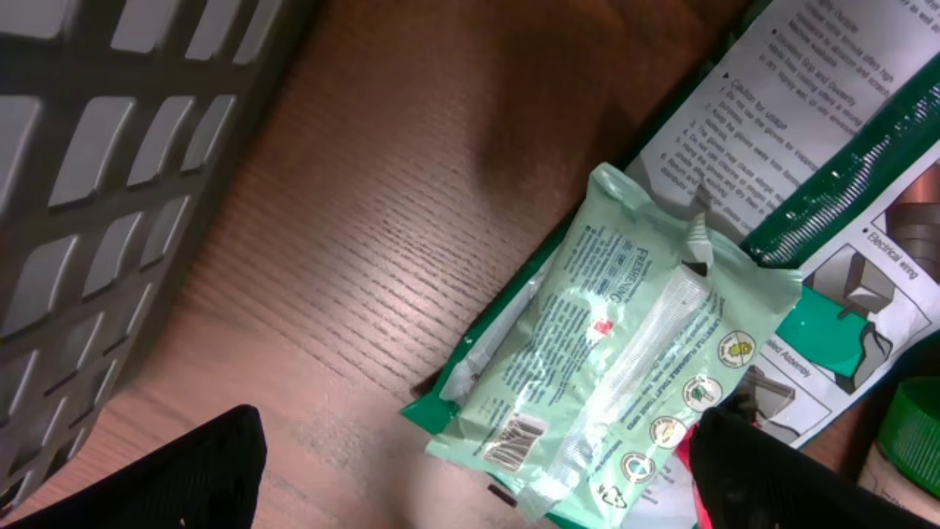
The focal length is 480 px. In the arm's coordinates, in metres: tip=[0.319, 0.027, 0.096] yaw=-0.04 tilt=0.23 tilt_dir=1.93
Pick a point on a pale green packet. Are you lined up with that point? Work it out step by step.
Pale green packet: pixel (638, 335)
Going straight down, the gripper lands at: (494, 283)
Offset right in the picture ~ 0.051 m
Offset up in the picture ~ -0.006 m
Picture right, in the arm's axes = (cos(yaw), sin(yaw)) = (cos(-0.04), sin(-0.04)) = (0.999, -0.040)
Picture up, in the arm's axes = (-sin(yaw), cos(yaw)) = (0.040, 0.999)
Move = offset right * picture right + offset up * picture up = 0.051 * (0.999, -0.040) + (-0.006) * (0.040, 0.999) = (0.051, -0.008) m
New position = tip + move = (0.319, 0.027) + (0.051, -0.008) = (0.370, 0.019) m
Length of the move = sqrt(0.051**2 + (-0.008)**2) = 0.052 m
Lined up (within 0.02 m)? 0.052 >= 0.02, so no
